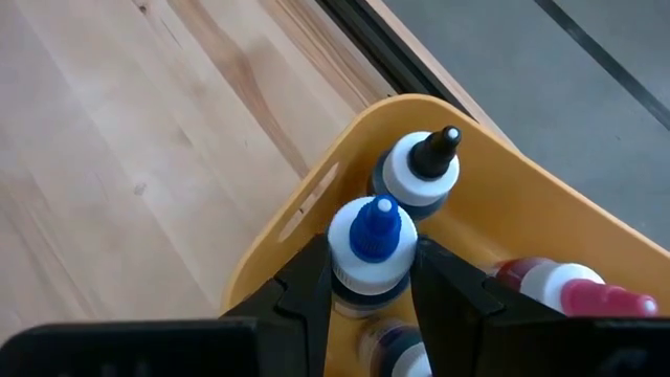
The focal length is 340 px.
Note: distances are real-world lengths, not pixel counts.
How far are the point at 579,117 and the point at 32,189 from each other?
1524 millimetres

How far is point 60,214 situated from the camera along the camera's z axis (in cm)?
20.5

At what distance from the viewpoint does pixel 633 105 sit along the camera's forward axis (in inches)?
50.72

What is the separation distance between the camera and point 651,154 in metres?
1.238

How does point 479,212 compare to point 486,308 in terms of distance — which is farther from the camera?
point 479,212

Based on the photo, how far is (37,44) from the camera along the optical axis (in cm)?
23.6

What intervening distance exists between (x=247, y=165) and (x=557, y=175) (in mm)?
1259

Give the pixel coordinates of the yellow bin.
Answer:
[313, 199]

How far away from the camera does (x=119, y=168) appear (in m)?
0.216

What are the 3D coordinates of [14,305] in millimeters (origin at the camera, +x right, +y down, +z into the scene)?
(-184, 65, 190)

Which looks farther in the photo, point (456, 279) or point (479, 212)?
point (479, 212)

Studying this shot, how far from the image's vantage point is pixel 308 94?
243mm

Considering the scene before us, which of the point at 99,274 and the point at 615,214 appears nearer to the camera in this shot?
the point at 99,274

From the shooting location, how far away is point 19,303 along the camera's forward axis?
0.623ft

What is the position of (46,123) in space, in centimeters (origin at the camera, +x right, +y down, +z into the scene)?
(-19.3, -4.4, 22.1)

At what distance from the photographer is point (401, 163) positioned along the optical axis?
0.406 ft

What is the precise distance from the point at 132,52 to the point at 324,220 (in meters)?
0.187

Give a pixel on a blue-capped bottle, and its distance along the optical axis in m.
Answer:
[373, 246], 0.093 m

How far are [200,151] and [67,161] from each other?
83 millimetres
